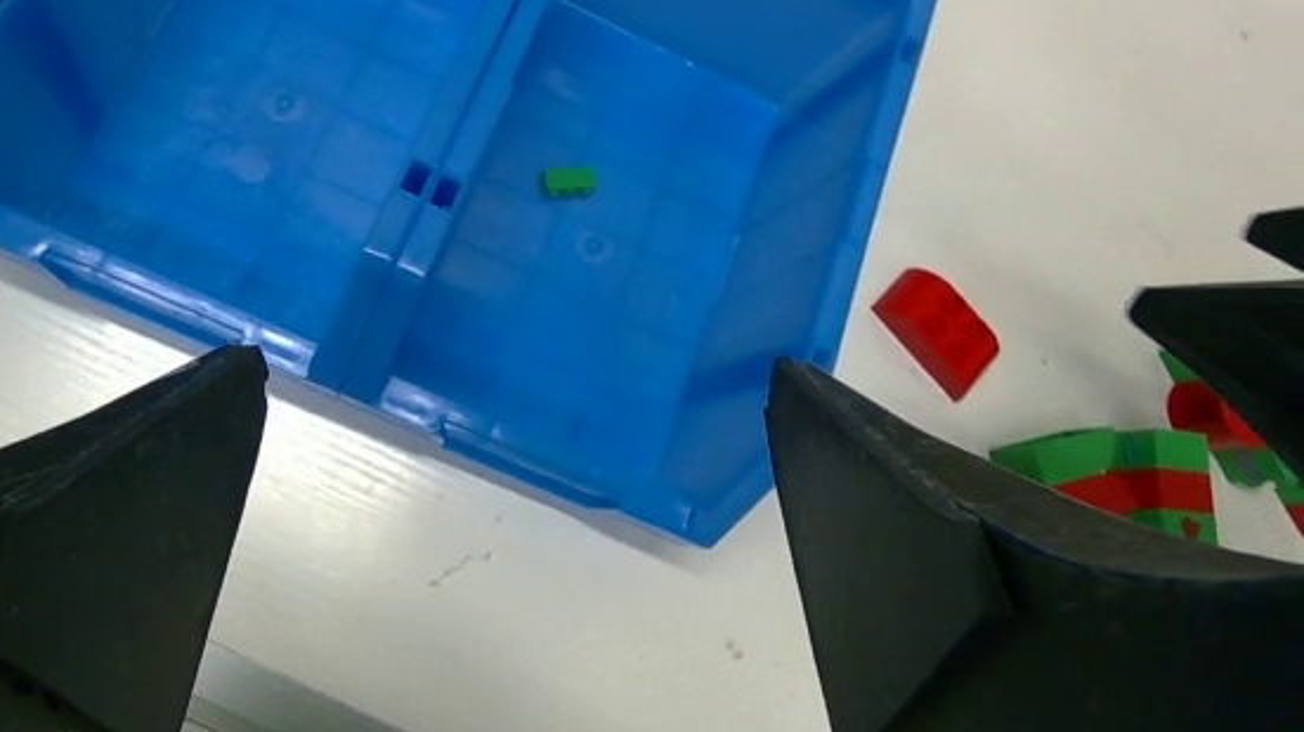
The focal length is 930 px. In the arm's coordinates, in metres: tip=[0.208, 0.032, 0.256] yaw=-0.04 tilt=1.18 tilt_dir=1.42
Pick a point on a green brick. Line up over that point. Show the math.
Green brick: at (561, 180)
Going straight down, the gripper lands at: (379, 476)
Offset right in the picture ≈ 0.074 m
Offset up in the picture ≈ 0.133 m
Picture right, in the arm's axes = (cos(yaw), sin(yaw)) = (cos(-0.04), sin(-0.04)) = (0.999, -0.040)
Picture up, in the arm's axes = (-sin(yaw), cos(yaw)) = (0.040, 0.999)
Move = offset right × picture right + offset up × picture up = 0.074 × (0.999, -0.040) + 0.133 × (0.040, 0.999) = (0.079, 0.130) m
New position = tip + move = (0.208, 0.032) + (0.079, 0.130) = (0.287, 0.162) m
Distance to move = √(0.079² + 0.130²) = 0.152 m
Already lined up (within 0.02 m)? 0.152 ≥ 0.02, so no
